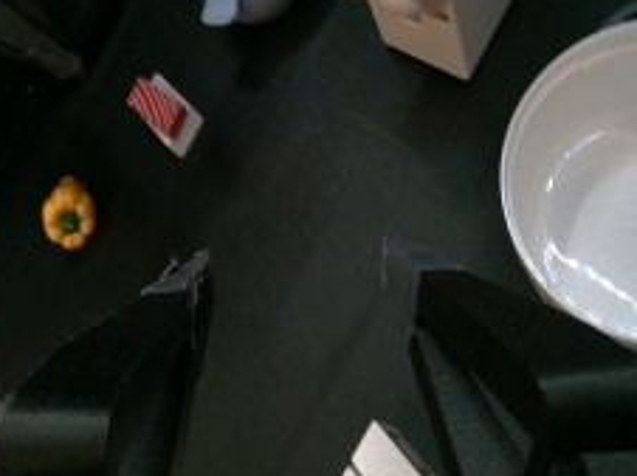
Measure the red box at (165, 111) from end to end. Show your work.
Real size ≈ 7.9 cm
Edges: (135, 81), (193, 139)
Apparent size = √((193 − 135)² + (139 − 81)²) = 82 px
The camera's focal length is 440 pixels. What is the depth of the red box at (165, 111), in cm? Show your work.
Distance from the camera = focal length × real size / apparent size = 440 × 7.9 / 82 = 42.4 cm
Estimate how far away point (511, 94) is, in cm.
28.3
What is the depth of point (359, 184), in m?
0.324
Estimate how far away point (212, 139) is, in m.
0.422
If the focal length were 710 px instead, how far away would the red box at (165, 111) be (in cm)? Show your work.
Distance from the camera = focal length × real size / apparent size = 710 × 7.9 / 82 = 68.4 cm
